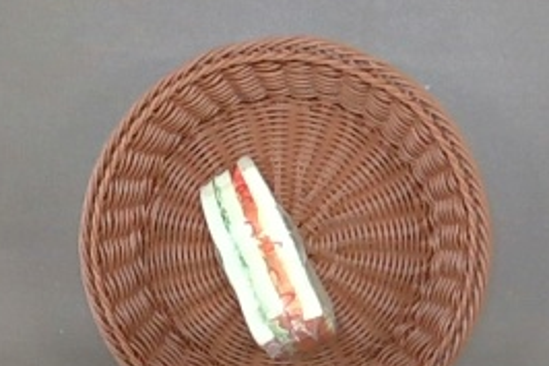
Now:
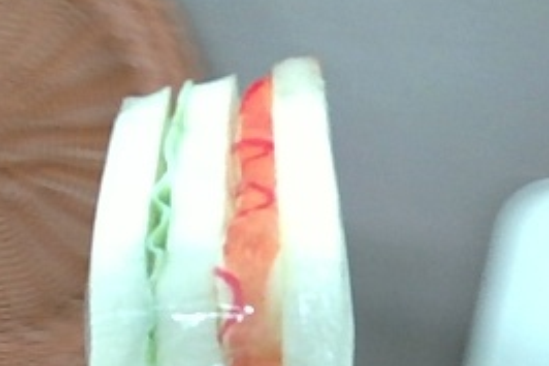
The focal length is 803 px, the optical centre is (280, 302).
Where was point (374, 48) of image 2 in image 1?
out of view
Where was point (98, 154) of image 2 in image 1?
[387, 231]
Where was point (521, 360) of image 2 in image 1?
out of view
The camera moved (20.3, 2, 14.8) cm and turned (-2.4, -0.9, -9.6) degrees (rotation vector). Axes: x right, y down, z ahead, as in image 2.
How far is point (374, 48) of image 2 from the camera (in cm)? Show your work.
Match in image 1: out of view, so can't triangulate
Estimated depth: about 44.2 cm
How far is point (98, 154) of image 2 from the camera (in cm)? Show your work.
Match in image 1: (387, 231)
Lens distortion: small
Without the rotation = (387, 231) rotated by (2.4, 0.9, 9.6) degrees = (414, 217)
Disparity in x = 414 - 98 = 316 px
Pixels from centre = 414 - 280 = 134 px
Depth = (focal length * move right - pixels from centre * move ahead) / disparity = (803 * 20.3 - 134 * 14.8) / 316 = (16300.9 - 1983.2) / 316 = 14317.7 / 316 = 45.3 cm
